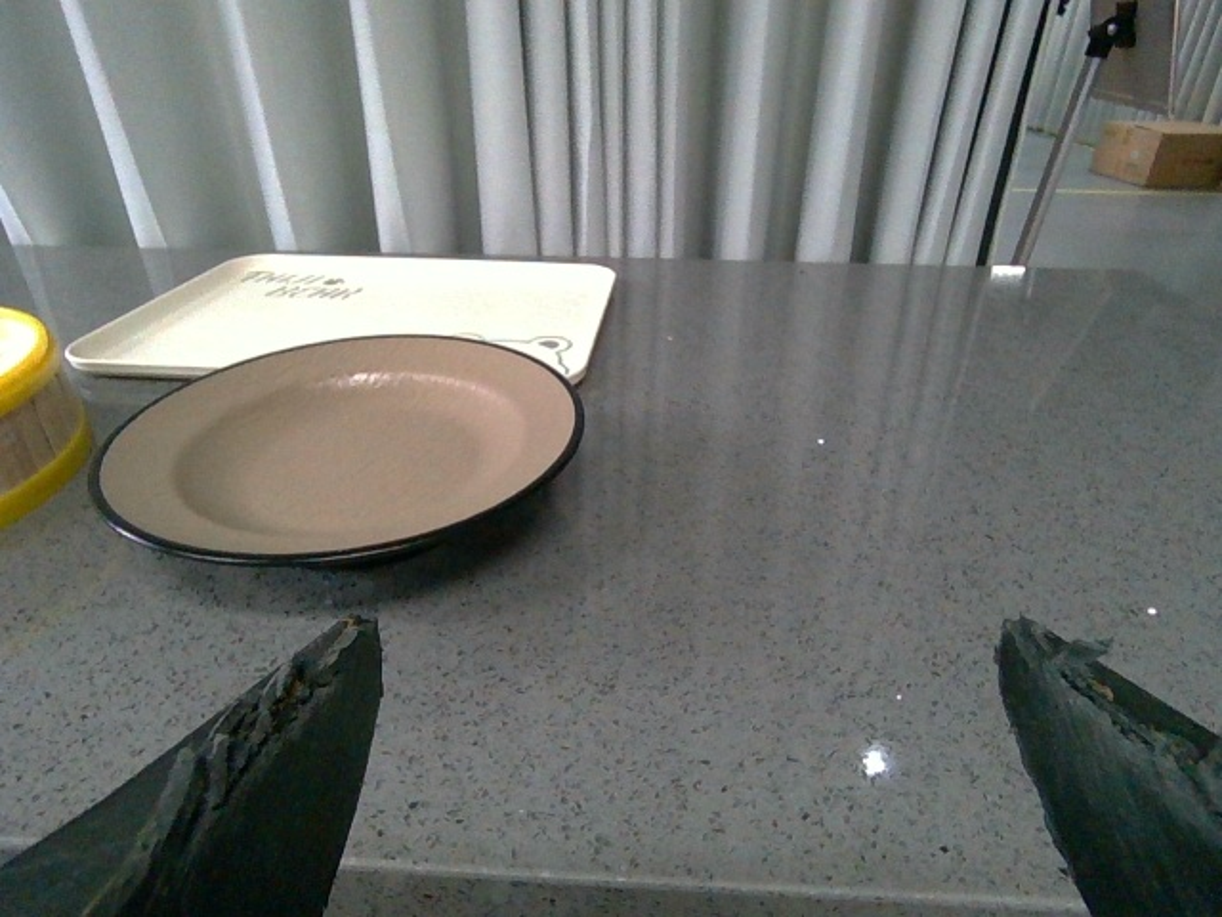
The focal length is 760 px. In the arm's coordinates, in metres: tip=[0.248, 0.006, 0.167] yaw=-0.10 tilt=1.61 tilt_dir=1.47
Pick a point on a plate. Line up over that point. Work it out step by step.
Plate: pixel (350, 449)
Where the gripper would land: below the picture
Offset right in the picture ~ -0.152 m
Offset up in the picture ~ 0.285 m
Picture right, in the arm's axes = (cos(yaw), sin(yaw)) = (cos(-0.10), sin(-0.10)) = (0.995, -0.100)
Picture up, in the arm's axes = (-sin(yaw), cos(yaw)) = (0.100, 0.995)
Move = offset right * picture right + offset up * picture up = -0.152 * (0.995, -0.100) + 0.285 * (0.100, 0.995) = (-0.123, 0.299) m
Goal = tip + move = (0.248, 0.006) + (-0.123, 0.299) = (0.125, 0.305) m
Length of the move = sqrt((-0.123)**2 + 0.299**2) = 0.323 m
Lined up before the move (within 0.02 m)? 0.323 >= 0.02, so no
